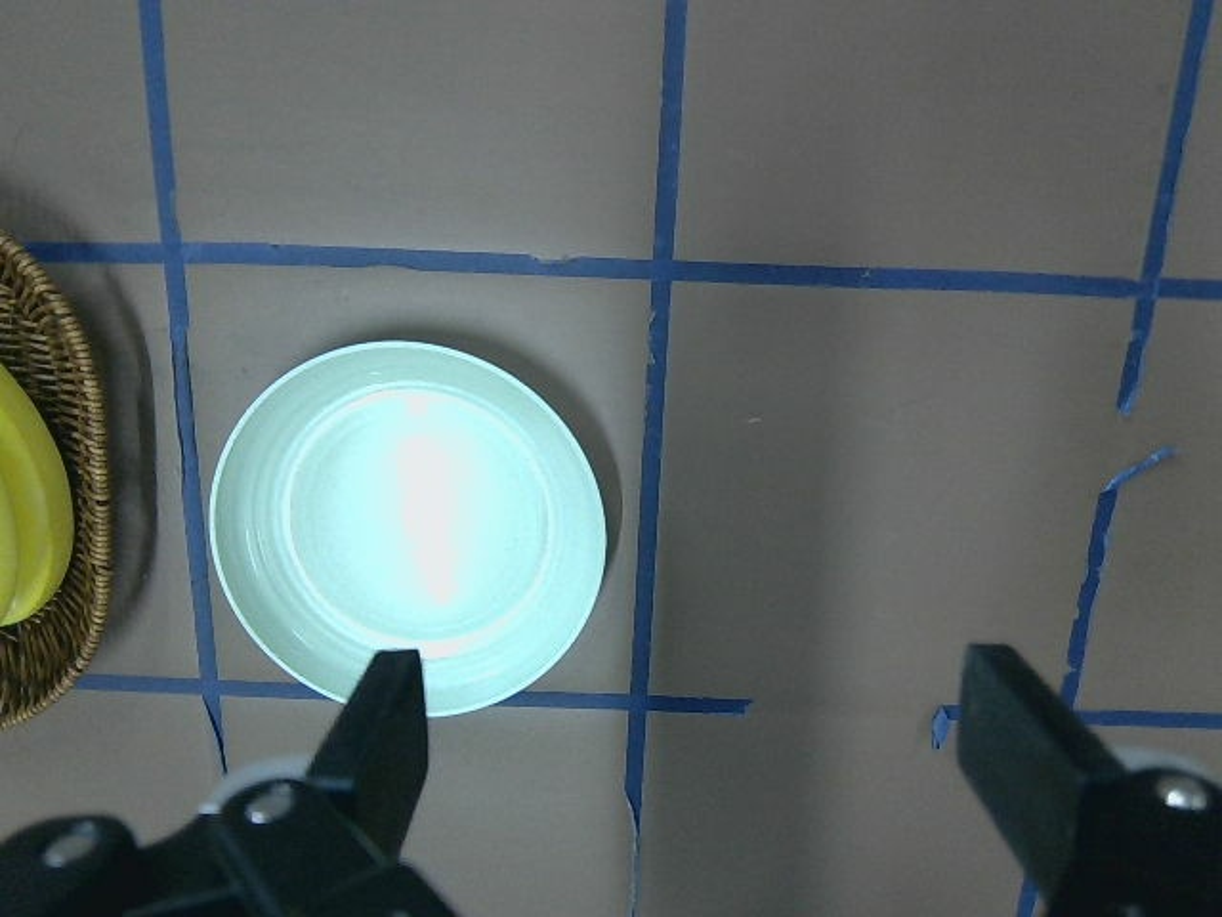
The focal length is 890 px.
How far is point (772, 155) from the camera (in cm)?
42.0
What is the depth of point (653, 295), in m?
0.438
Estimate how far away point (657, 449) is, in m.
0.459
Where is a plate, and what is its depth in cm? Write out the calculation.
Position in the image: (405, 501)
Edges: (211, 491), (605, 560)
Apparent size = sqrt((605 - 211)^2 + (560 - 491)^2) = 400 px
Physical size ≈ 19.7 cm
Depth = focal length * physical size / apparent size = 890 * 19.7 / 400 = 43.8 cm
